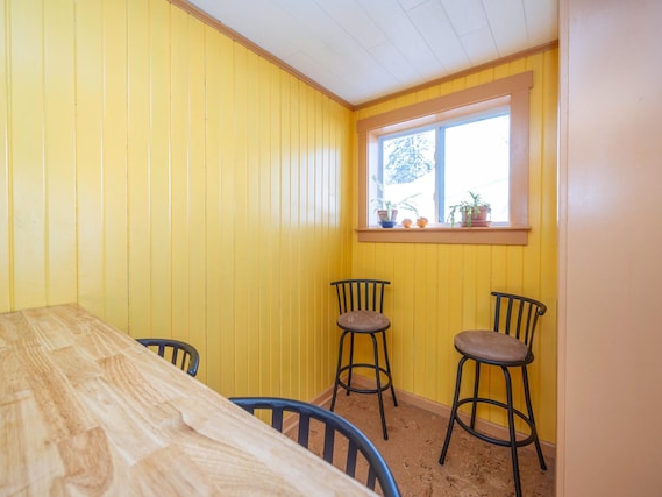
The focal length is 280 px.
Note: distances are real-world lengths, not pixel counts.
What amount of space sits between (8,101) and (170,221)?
63 cm

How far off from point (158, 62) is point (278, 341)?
65.2 inches

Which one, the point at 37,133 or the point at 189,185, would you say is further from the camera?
the point at 189,185

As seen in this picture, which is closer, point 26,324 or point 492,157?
point 26,324

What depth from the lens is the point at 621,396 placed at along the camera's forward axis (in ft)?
3.38

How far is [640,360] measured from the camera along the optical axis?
39.5 inches

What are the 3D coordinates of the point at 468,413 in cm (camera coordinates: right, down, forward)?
(96, 117, 204)

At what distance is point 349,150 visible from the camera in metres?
2.58

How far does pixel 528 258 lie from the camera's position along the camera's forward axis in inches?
72.0

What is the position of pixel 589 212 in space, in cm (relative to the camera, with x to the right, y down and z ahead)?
(94, -13, 108)

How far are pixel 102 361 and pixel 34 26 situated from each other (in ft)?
3.96

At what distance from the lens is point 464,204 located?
2091 mm

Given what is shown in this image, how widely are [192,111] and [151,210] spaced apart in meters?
0.55

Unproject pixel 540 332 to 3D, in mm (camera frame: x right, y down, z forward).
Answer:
(1271, 512, 1782)

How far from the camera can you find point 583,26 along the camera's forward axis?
108 cm

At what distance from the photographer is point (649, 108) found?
3.25 feet

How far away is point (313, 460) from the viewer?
0.38m

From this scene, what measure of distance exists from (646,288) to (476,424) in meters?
1.44

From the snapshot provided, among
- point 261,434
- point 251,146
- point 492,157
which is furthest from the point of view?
point 492,157

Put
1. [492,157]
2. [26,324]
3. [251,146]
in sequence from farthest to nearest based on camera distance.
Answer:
[492,157] → [251,146] → [26,324]

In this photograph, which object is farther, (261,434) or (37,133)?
(37,133)

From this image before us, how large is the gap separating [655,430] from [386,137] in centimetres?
231

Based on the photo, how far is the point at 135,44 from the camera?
120cm
